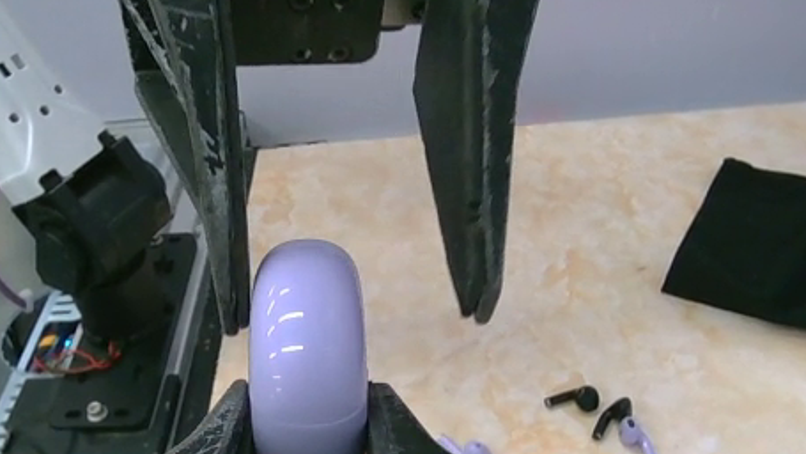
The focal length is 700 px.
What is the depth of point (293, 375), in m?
0.112
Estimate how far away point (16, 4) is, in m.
0.680
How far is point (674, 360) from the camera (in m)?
0.457
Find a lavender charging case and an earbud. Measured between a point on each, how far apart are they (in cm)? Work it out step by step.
Lavender charging case: pixel (309, 380), depth ≈ 11.2 cm
Earbud: pixel (583, 398), depth ≈ 43.5 cm
Offset across the image ≈ 16.6 cm
Depth offset = 43.5 - 11.2 = 32.3 cm
Total distance = √(offset across the image² + depth offset²) = √(16.6² + 32.3²) = 36.3 cm
